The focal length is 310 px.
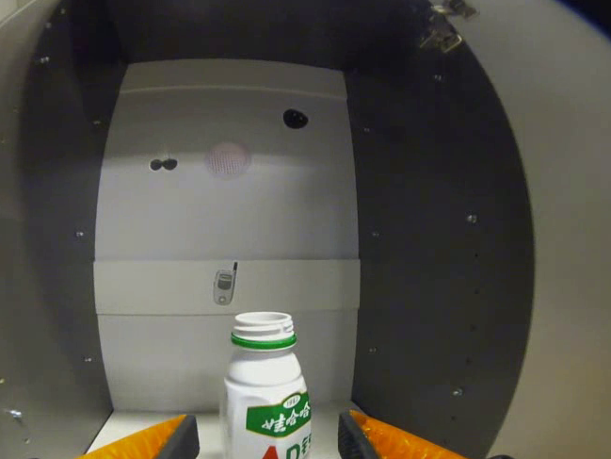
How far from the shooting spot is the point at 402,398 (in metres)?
0.266

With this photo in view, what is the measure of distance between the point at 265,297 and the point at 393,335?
16.6 centimetres

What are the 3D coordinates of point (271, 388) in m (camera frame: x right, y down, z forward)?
(-0.019, 0.111, 0.160)

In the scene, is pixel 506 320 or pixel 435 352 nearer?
pixel 506 320

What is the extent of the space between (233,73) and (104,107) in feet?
0.659

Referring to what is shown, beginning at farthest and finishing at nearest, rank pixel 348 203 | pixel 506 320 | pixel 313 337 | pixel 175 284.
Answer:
pixel 348 203 → pixel 313 337 → pixel 175 284 → pixel 506 320

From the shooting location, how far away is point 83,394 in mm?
214

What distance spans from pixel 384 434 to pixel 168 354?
31.2cm

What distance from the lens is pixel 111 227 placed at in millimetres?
323

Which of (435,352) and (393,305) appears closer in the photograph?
(435,352)

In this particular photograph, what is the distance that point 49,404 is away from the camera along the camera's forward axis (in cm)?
14.5

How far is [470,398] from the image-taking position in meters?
0.179

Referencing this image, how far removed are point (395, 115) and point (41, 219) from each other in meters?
0.389

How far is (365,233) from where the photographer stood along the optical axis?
0.403m

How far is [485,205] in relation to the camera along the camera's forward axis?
203 millimetres

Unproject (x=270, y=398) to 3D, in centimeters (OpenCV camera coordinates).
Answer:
(-1.9, 11.6, 15.7)

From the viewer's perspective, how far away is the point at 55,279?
0.686 feet

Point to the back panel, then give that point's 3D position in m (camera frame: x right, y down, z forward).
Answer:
(227, 215), at (-0.098, -0.022, 0.372)
